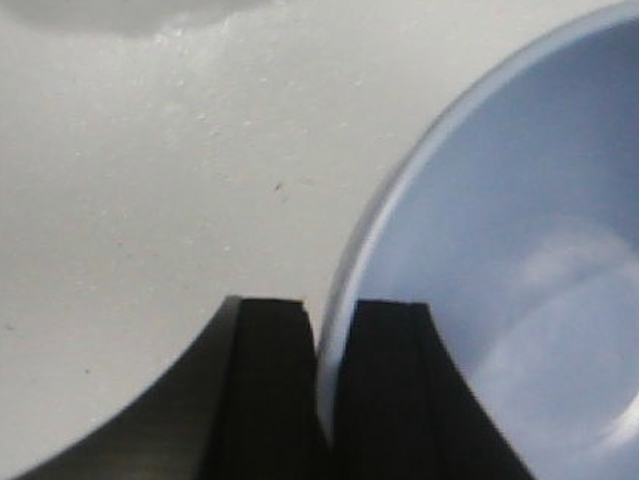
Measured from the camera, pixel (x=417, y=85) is 10.2 inches away.
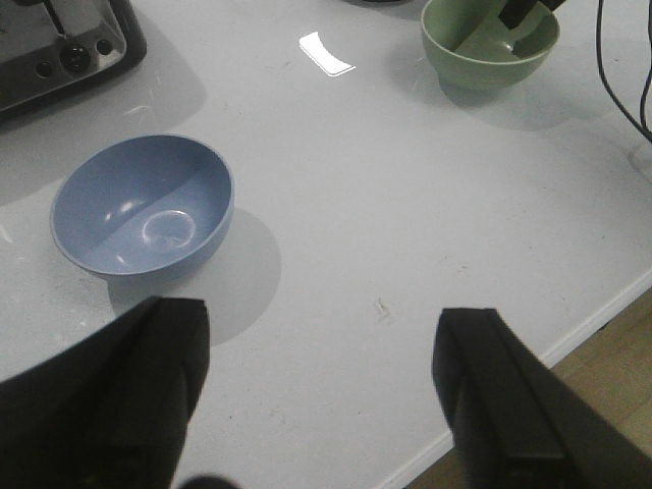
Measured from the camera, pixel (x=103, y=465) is 2.9 inches away.
